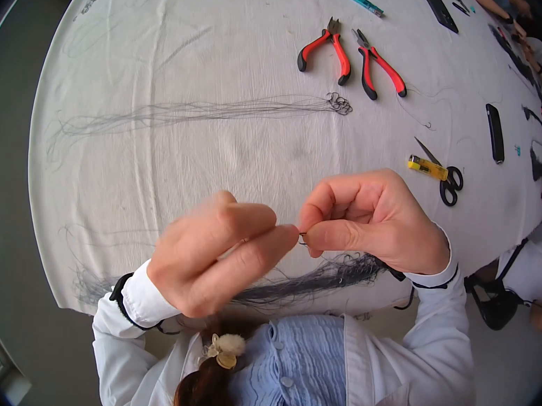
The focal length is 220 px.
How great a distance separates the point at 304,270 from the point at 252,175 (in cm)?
13.7

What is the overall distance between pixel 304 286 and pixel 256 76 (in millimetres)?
274

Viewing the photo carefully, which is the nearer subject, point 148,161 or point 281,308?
point 148,161

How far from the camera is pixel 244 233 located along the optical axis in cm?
8.7

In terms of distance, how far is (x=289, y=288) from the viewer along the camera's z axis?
0.874 ft

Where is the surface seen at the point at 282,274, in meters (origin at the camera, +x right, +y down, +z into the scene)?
(0.014, 0.091, 0.265)

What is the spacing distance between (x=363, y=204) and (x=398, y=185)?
0.03 m

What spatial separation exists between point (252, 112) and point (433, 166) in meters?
0.27

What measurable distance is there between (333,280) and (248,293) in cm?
11.4

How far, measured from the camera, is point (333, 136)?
247mm

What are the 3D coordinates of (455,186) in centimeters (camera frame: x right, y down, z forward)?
(31.0, -2.8, 26.3)

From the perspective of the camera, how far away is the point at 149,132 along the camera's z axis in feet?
0.76

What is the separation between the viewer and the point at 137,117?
0.23m

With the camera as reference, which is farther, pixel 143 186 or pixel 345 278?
pixel 345 278

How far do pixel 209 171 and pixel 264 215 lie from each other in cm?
16.5

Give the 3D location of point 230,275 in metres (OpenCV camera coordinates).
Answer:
(-0.017, 0.030, 0.085)

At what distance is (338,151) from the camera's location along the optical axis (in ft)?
0.82

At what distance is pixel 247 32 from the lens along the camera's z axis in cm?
22.1

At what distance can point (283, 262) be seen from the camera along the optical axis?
263 mm

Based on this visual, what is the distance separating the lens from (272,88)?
236mm
